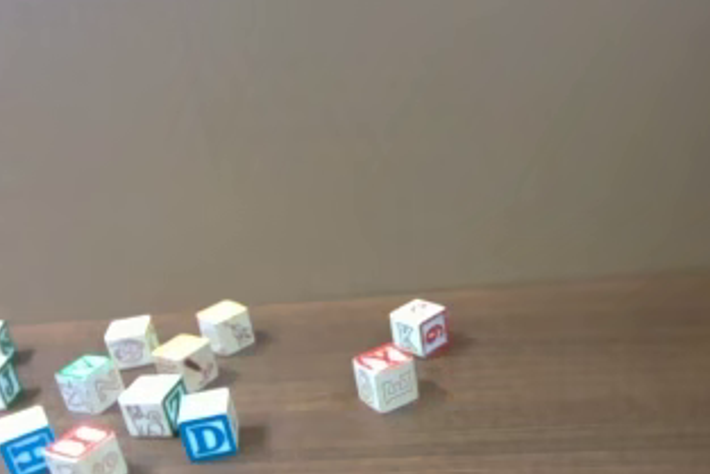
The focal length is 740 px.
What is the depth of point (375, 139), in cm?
58.5
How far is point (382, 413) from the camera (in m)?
0.470
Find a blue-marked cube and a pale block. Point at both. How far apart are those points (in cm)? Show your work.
Blue-marked cube: at (209, 413), depth ≈ 43.7 cm
Pale block: at (82, 456), depth ≈ 41.4 cm
Difference across the image ≈ 6.8 cm
Depth difference = 43.7 − 41.4 = 2.3 cm
Straight-line distance = √(difference across the image² + depth difference²) = √(6.8² + 2.3²) = 7.2 cm
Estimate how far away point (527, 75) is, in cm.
55.9
